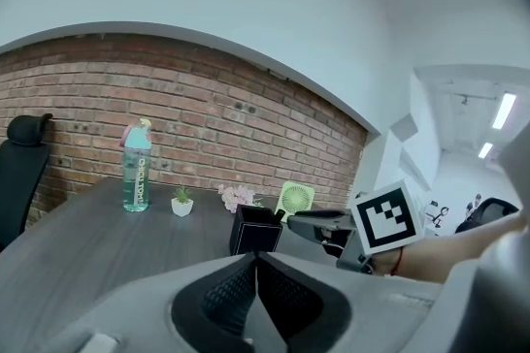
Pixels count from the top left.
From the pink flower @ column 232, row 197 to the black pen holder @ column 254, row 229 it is 0.299 metres.
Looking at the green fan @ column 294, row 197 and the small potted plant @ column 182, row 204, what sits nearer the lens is the small potted plant.
